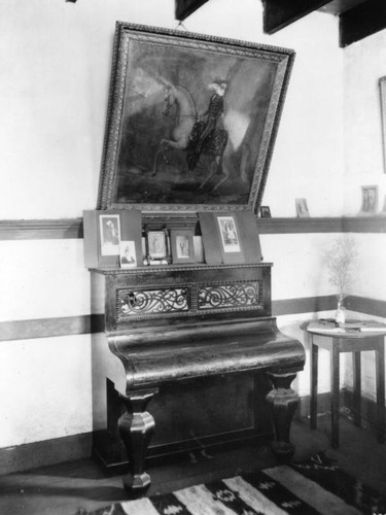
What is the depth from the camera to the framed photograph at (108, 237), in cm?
358.4
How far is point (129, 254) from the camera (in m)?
3.56
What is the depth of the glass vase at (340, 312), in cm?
411.7
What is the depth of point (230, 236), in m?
3.98
